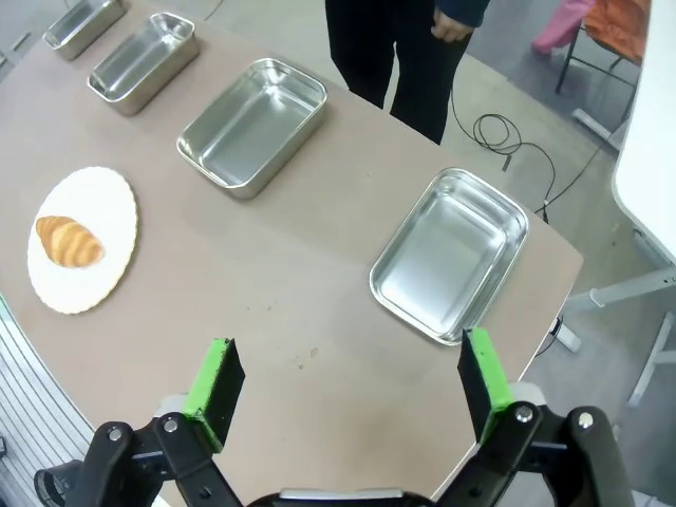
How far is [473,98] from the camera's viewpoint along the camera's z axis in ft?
5.059

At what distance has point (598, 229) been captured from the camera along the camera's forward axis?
53.83 inches

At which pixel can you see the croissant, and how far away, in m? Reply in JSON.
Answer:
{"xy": [70, 241], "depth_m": 0.435}

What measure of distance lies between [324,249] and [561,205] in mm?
1361

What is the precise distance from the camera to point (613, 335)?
1.226 meters

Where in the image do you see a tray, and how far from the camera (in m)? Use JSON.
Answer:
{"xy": [449, 255], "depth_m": 0.453}

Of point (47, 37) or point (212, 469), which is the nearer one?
point (212, 469)

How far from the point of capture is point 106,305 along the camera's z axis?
0.449 meters

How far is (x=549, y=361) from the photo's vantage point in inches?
47.99

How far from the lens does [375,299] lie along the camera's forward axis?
0.441 meters

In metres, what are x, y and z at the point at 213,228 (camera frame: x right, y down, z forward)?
(-0.159, -0.041, 0.468)

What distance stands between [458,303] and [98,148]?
584 mm

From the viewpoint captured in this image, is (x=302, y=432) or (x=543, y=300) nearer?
(x=302, y=432)

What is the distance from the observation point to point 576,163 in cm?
145.0

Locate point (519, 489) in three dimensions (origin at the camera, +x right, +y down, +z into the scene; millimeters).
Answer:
(673, 853, 1127)

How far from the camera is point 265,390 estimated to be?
1.373 feet

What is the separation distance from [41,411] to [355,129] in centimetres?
77.9

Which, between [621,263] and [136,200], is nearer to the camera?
[136,200]

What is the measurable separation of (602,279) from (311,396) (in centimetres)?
144.0
